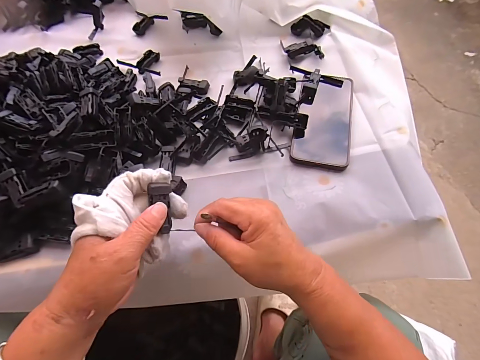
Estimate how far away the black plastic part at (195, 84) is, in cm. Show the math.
Edges: (179, 77), (206, 93)
Actual span ≈ 5.2 cm
Apparent span = √((206 − 179)² + (93 − 77)²) = 31 px
Focal length ≈ 270 px
Depth = focal length × actual span ÷ apparent span = 270 × 5.2 ÷ 31 = 45.3 cm
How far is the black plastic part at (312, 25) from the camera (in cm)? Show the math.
Edges: (290, 29), (330, 27)
Actual span ≈ 7.1 cm
Apparent span = √((330 − 290)² + (29 − 27)²) = 40 px
Depth = focal length × actual span ÷ apparent span = 270 × 7.1 ÷ 40 = 47.9 cm
